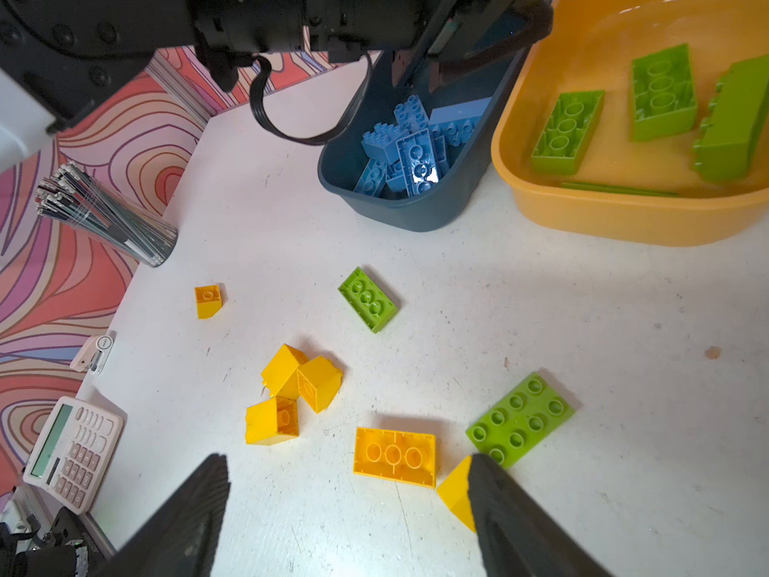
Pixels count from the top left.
> If the gripper is at the image centre, which way, left or right, must it move in the image to reach the green brick near [533, 409]?
right
> If I want a cropped picture showing the yellow brick near [318, 375] without the green brick near [533, 409], should I cut from the right or left side?
right
